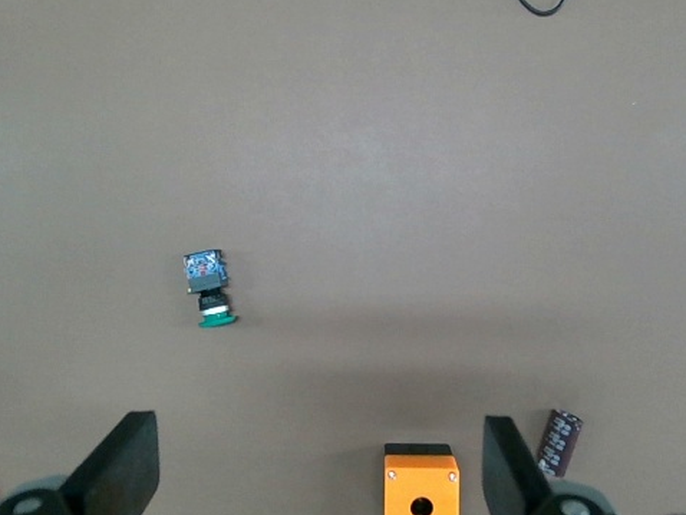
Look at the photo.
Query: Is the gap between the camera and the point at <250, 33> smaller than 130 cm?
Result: yes
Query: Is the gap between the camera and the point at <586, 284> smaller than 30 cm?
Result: no
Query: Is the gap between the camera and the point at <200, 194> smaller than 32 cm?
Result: no
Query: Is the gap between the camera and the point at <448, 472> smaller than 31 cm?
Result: no
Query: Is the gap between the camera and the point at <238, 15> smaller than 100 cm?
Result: yes
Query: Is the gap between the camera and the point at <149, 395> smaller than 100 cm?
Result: yes
